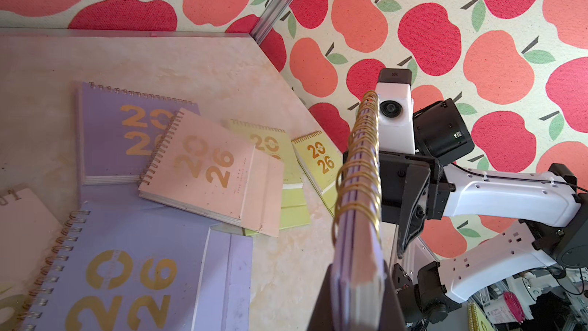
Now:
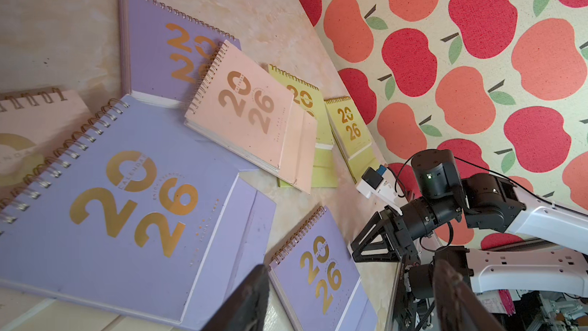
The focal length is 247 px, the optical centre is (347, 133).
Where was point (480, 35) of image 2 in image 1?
[431, 55]
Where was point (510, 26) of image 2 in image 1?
[456, 43]
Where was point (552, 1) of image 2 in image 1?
[487, 16]
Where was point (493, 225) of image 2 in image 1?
moved
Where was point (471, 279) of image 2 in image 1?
[446, 294]
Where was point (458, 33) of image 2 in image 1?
[411, 56]
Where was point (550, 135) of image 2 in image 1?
[515, 136]
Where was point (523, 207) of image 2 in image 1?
moved
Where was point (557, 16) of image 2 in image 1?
[495, 28]
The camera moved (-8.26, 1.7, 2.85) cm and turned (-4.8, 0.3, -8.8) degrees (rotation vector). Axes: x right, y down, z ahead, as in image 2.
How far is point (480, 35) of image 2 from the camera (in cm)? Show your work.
In image 1: (431, 55)
Lens distortion: small, but non-square pixels can throw off triangulation
Depth by eye ≈ 63.6 cm
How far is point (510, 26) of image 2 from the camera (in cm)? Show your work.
In image 1: (456, 43)
Lens distortion: small, but non-square pixels can throw off triangulation
Depth by eye ≈ 60.9 cm
